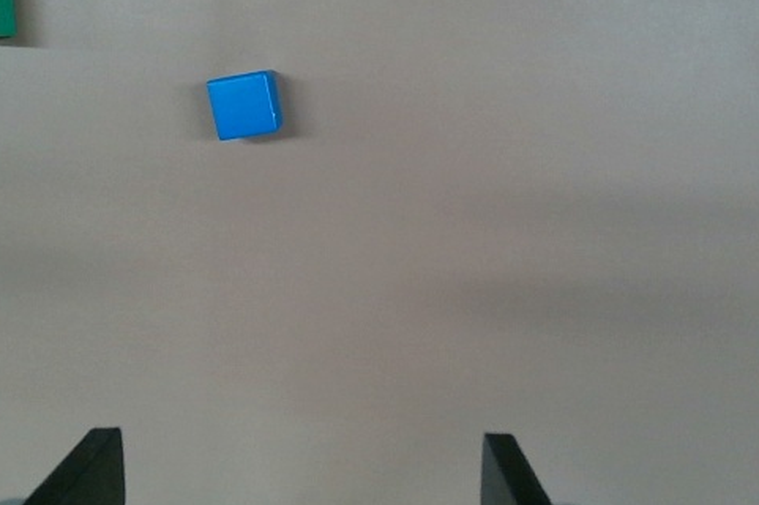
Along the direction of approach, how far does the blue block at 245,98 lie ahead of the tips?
Approximately 34.5 centimeters

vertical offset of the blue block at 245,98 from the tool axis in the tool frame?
12.1 centimeters up

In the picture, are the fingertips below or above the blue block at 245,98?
Below

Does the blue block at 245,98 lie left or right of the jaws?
Left

